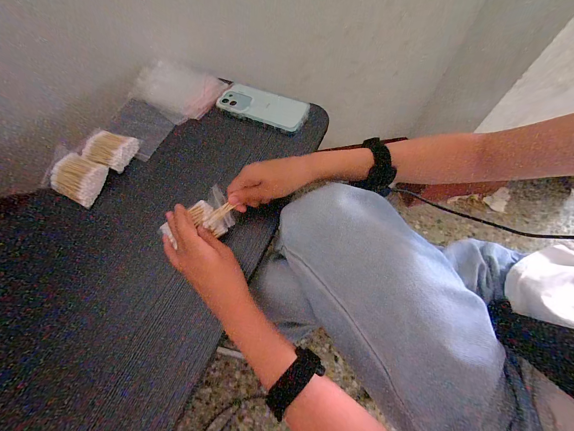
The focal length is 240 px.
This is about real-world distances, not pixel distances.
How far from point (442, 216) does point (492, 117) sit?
38.6cm

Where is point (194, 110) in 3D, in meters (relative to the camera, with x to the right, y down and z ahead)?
(-0.170, -0.193, 0.448)

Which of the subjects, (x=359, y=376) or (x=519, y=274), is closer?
(x=359, y=376)

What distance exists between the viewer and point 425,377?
10.07 inches

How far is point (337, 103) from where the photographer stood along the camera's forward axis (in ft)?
2.262

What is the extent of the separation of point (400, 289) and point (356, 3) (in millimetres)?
490

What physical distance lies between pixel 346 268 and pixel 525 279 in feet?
0.763

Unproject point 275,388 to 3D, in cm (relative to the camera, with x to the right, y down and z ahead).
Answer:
(-1.1, 16.3, 22.9)

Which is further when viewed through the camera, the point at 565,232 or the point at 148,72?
the point at 565,232

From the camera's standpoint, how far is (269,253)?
0.337 metres

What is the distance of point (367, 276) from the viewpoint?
0.855 feet

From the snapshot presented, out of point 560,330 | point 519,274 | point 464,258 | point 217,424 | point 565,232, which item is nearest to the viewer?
point 560,330

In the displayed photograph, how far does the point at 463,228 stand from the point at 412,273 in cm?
75.1

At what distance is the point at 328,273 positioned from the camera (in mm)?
274

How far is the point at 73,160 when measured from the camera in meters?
0.375

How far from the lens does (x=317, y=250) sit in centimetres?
27.5

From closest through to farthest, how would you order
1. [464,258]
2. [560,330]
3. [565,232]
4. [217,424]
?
[560,330] → [464,258] → [217,424] → [565,232]

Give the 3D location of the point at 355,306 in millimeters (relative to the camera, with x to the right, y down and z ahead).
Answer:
(76, 101, 269)

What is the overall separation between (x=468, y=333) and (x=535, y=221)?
2.853ft

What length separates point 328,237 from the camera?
0.882ft

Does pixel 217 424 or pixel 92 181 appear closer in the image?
pixel 92 181

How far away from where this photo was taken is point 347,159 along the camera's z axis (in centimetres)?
30.9

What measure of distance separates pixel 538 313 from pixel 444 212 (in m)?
0.668
